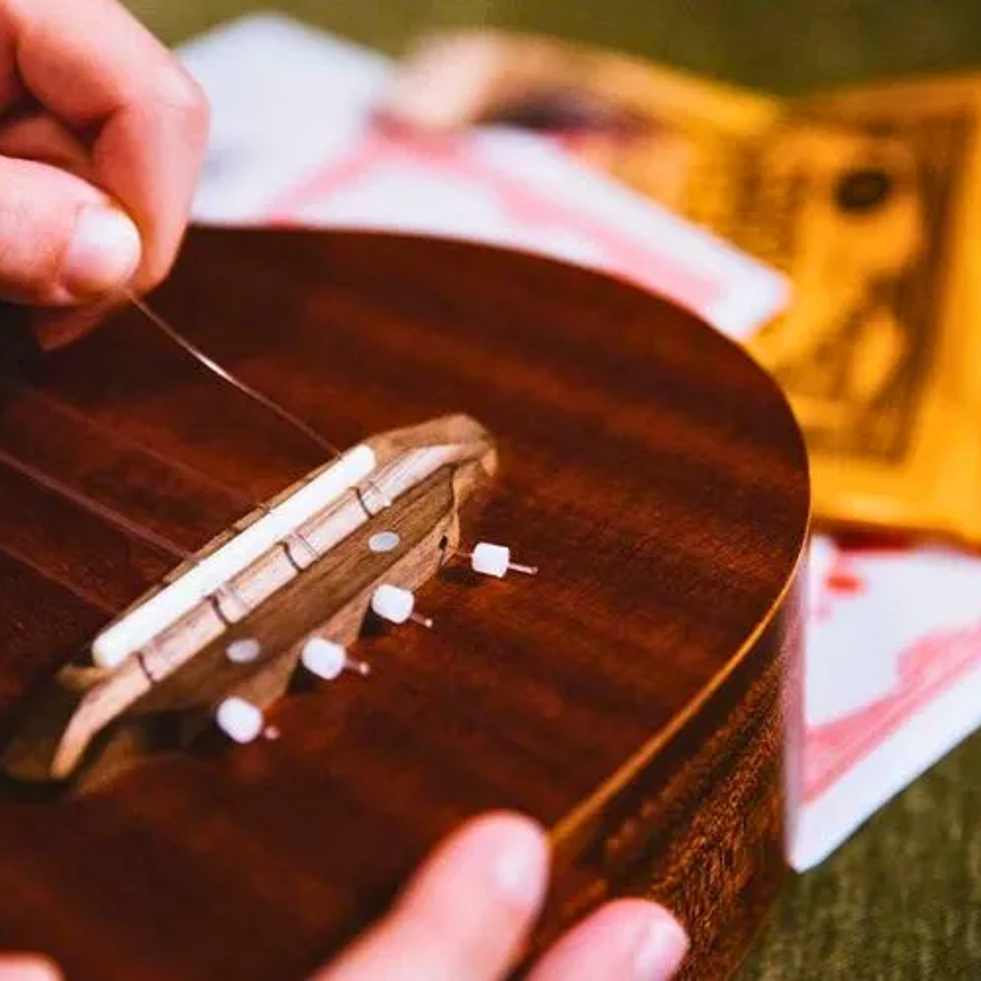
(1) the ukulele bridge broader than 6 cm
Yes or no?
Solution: no
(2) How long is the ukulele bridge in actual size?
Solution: It's about 8.1 cm long.
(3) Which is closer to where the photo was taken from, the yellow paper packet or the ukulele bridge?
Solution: The ukulele bridge, by the look of it.
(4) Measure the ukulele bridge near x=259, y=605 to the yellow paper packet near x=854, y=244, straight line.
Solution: Looks like 20.2 cm.
